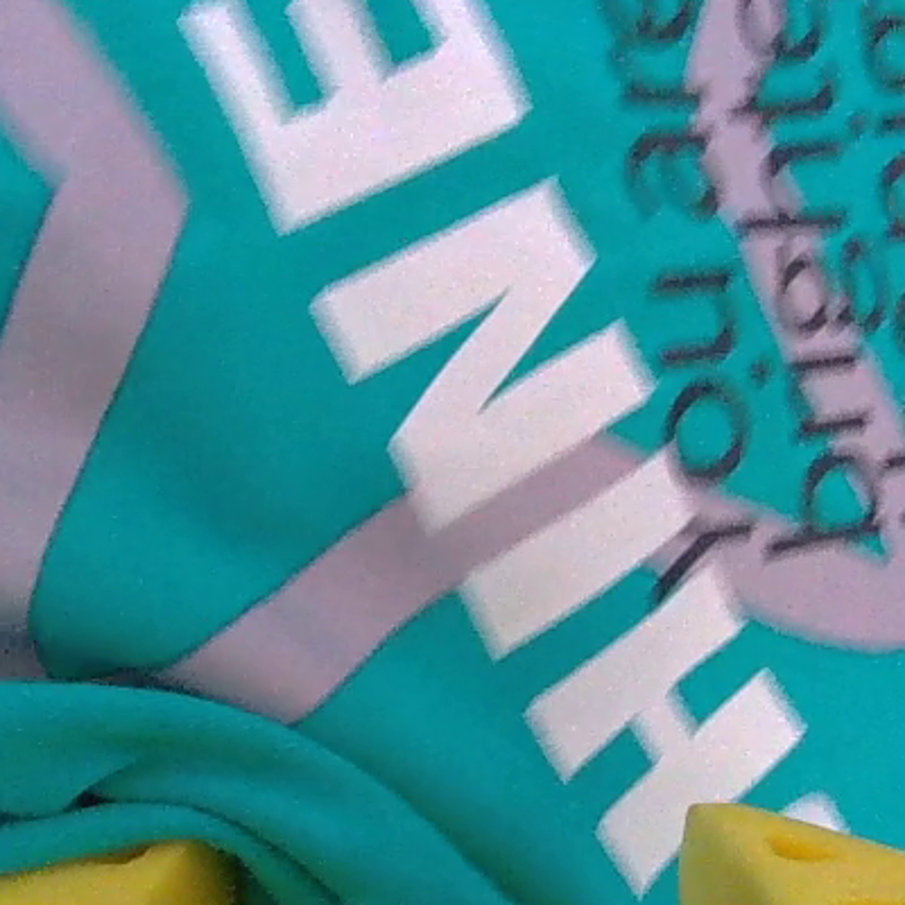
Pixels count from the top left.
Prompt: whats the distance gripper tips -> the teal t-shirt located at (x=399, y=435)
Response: About 4.4 cm from the teal t-shirt.

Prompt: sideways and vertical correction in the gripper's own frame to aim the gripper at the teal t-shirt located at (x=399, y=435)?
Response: Move 0.6 cm to the left and 3.8 cm up.

